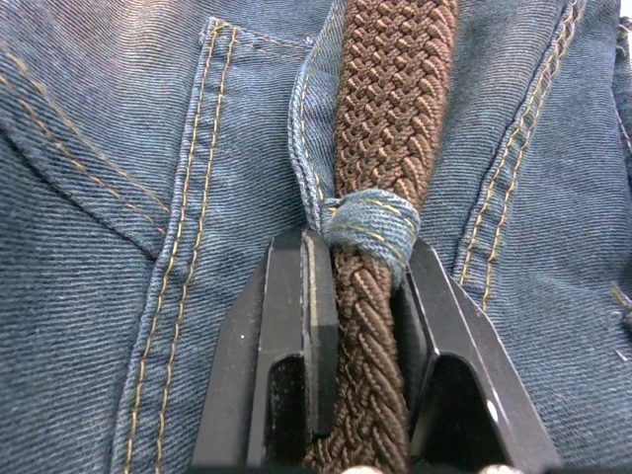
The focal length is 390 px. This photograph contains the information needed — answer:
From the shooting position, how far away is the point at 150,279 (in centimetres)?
8.5

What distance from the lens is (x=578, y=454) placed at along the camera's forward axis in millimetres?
73

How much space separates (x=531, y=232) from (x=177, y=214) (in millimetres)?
89

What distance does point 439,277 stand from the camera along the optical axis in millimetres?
67

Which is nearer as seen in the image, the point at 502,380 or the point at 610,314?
the point at 502,380

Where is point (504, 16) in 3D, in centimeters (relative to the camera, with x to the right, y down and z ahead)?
(6.1, -7.1, 12.1)

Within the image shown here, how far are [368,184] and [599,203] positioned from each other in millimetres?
73

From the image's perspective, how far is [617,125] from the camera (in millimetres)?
117

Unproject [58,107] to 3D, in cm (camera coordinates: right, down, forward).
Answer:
(-6.0, -3.1, 9.0)

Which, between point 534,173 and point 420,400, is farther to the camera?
point 534,173

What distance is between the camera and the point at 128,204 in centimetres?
8.8

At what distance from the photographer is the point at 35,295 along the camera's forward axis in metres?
0.08

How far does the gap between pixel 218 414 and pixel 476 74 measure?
0.375 ft

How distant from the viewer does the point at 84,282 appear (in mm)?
81

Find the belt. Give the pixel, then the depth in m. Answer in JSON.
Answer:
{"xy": [391, 98], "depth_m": 0.089}

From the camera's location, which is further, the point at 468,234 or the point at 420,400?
the point at 468,234

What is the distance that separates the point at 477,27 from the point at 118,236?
0.12 meters

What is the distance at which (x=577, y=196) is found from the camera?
0.11 metres
